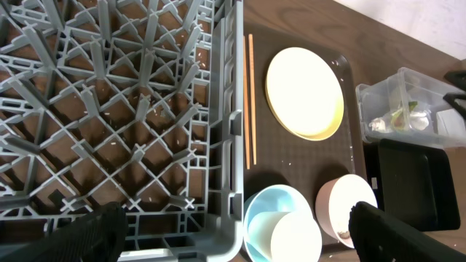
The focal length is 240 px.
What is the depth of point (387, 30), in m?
0.664
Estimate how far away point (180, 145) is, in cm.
33.5
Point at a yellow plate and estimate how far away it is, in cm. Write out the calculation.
Pixel: (303, 90)
Edges: (304, 49), (304, 138)
Size in pixels = 138 - 49 = 89 px
True size ≈ 18.0 cm
Distance from the camera = focal length × true size / size in pixels = 240 × 18.0 / 89 = 48.5 cm
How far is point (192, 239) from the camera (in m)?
0.287
